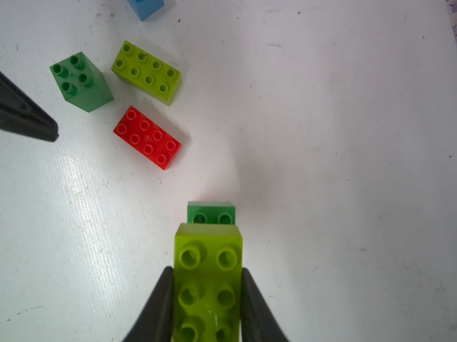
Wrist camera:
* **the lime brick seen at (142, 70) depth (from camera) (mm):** 198
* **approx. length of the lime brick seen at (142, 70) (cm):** 6.6
